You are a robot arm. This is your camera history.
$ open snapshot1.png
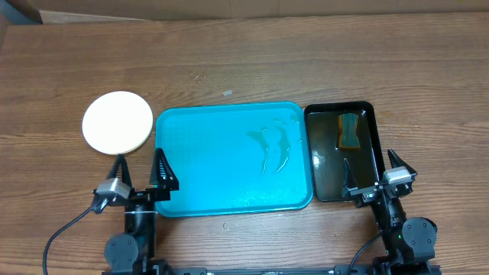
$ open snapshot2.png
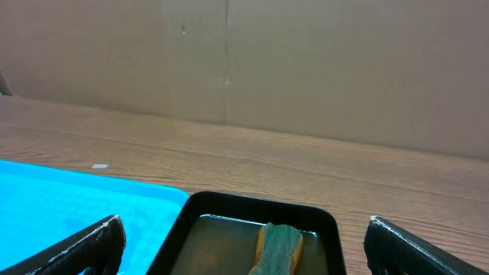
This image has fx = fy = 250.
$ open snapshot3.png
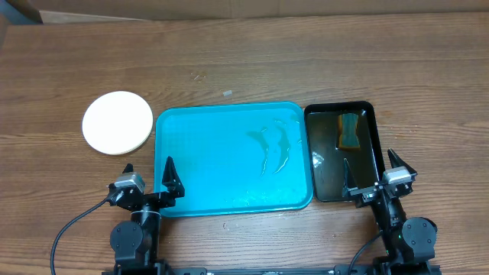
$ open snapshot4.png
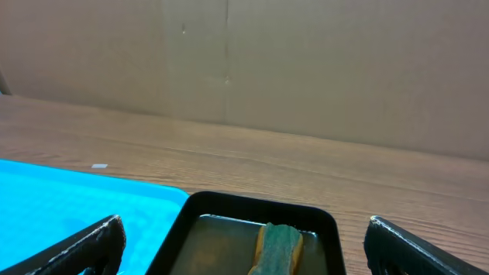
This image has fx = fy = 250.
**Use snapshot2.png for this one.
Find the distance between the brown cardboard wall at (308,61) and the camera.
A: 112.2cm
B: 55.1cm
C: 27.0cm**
B

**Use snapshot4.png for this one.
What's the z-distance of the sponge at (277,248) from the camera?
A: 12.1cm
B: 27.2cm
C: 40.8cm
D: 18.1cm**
B

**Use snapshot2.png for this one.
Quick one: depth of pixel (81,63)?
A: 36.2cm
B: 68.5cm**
B

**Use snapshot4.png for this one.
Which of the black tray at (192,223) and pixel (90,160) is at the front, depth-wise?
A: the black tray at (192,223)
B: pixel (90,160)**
A

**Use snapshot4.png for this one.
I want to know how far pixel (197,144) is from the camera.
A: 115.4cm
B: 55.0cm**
B

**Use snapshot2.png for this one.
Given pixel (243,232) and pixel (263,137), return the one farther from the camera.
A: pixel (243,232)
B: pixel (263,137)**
B

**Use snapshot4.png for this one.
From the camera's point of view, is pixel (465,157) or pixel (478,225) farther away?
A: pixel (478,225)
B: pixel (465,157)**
B

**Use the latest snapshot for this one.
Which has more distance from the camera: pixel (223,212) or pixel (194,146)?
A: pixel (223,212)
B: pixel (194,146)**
B

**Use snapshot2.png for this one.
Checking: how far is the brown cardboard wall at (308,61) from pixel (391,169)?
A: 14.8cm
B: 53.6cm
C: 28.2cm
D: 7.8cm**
C

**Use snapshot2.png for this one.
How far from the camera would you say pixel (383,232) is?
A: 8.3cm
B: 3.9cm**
A

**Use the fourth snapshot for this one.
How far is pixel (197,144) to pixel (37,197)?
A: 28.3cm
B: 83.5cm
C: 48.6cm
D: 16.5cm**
A

